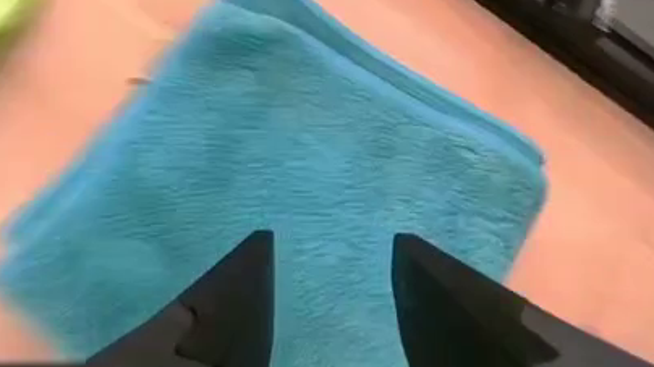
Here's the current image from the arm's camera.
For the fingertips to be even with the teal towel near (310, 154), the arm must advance 8.7 cm.
